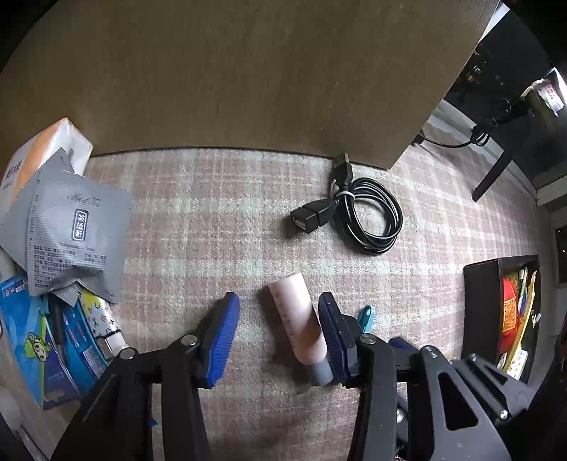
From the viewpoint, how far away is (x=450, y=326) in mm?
144

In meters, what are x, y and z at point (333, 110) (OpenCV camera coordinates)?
(0.033, -0.081, 0.117)

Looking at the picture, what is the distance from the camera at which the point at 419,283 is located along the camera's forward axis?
144 mm

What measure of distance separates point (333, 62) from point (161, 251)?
144mm

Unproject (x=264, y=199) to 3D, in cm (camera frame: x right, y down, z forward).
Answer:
(-1.0, -2.4, 13.3)

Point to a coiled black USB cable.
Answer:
[358, 216]

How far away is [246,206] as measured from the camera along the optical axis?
0.130 m

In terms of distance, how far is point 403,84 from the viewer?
9.4cm

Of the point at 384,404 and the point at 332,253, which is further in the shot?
the point at 332,253

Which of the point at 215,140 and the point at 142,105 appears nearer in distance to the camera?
the point at 142,105

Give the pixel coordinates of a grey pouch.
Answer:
(74,234)

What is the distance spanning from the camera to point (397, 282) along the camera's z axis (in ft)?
0.459

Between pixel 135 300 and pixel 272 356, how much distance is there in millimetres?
87

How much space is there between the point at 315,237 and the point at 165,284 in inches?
3.72

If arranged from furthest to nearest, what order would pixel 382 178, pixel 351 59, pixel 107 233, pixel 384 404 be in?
pixel 382 178, pixel 107 233, pixel 351 59, pixel 384 404

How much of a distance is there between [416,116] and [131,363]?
0.703ft

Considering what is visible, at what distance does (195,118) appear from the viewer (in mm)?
111

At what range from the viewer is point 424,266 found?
149mm

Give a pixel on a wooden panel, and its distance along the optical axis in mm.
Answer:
[248, 78], 92 mm

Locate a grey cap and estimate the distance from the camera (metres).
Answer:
[320, 373], 0.107 metres

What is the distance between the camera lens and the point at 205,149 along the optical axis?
13.3 cm
